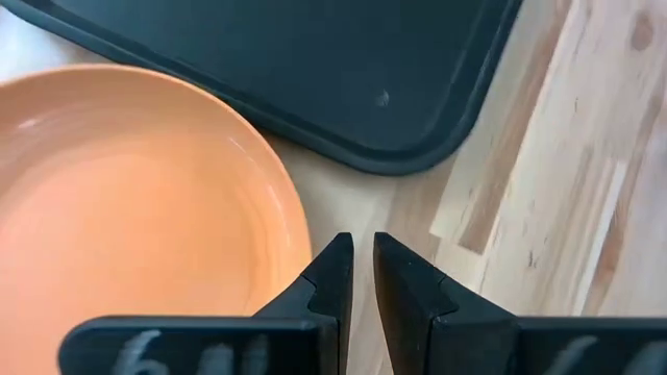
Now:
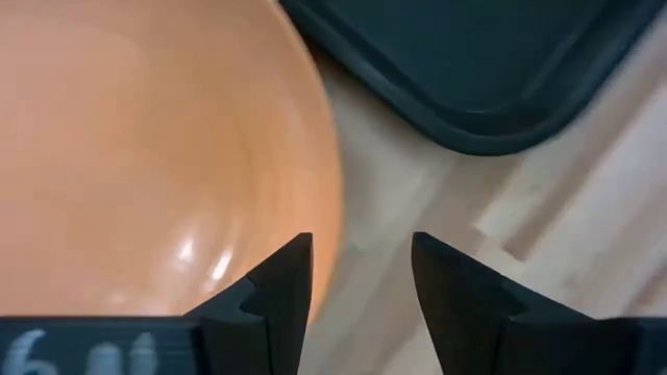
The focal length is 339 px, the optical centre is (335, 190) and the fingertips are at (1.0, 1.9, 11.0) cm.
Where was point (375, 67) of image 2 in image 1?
[313, 134]
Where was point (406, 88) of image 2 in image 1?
[341, 142]
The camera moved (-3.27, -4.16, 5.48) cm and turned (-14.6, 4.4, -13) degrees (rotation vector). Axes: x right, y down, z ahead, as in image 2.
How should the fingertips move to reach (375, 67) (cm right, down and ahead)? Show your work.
Same point in image 1: (313, 134)
Lens distortion: small
Corrected for the turn = (313, 134) rotated by (14.6, -4.4, 13) degrees = (309, 32)
Shift in x = 309 - 375 = -66 px
Pixels from centre = 309 - 335 = -26 px
Depth = (focal length × move right - pixels from centre × move ahead) / shift = (339 × (-3.27) - (-26) × 5.48) / (-66) = (-1108.53 - (-142.48)) / (-66) = -966.05 / (-66) = 14.6 cm
Right of the camera = (x - centre x) × depth / focal length = (375 - 335) × 14.6 / 339 = 1.7 cm
Down from the camera = (y - centre y) × depth / focal length = (67 - 190) × 14.6 / 339 = -5.3 cm
Offset = (right, down, depth) - fingertips = (1.7, -5.3, 14.6) - (1.0, 1.9, 11.0) = (0.7, -7.2, 3.6) cm
Between the fingers? no
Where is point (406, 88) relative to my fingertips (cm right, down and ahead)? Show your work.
Same point in image 1: (341, 142)
Lens distortion: small
Corrected for the turn = (341, 142) rotated by (14.6, -4.4, 13) degrees = (336, 49)
Shift in x = 336 - 406 = -70 px
Pixels from centre = 336 - 335 = 1 px
Depth = (focal length × move right - pixels from centre × move ahead) / shift = (339 × (-3.27) - 1 × 5.48) / (-70) = (-1108.53 - 5.48) / (-70) = -1114.01 / (-70) = 15.9 cm
Right of the camera = (x - centre x) × depth / focal length = (406 - 335) × 15.9 / 339 = 3.3 cm
Down from the camera = (y - centre y) × depth / focal length = (88 - 190) × 15.9 / 339 = -4.8 cm
Offset = (right, down, depth) - fingertips = (3.3, -4.8, 15.9) - (1.0, 1.9, 11.0) = (2.3, -6.7, 4.9) cm
Between the fingers? no
